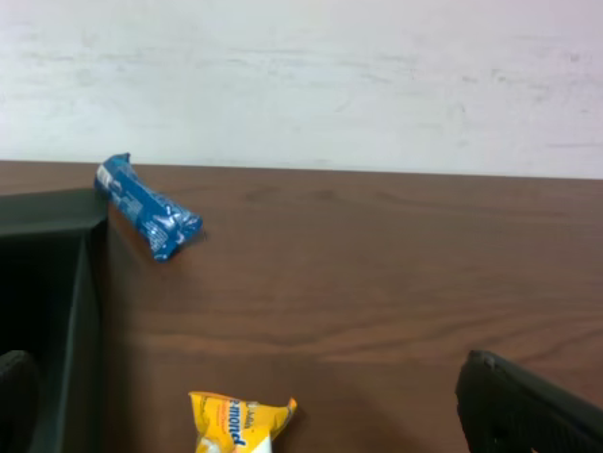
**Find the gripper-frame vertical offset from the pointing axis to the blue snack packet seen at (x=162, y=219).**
Down 10.1 centimeters

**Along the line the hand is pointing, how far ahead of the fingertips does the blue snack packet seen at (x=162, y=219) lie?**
31.5 centimeters

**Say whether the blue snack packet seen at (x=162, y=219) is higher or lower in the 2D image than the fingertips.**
Higher

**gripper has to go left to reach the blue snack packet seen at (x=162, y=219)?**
Yes

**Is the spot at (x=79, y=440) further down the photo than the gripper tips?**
Yes

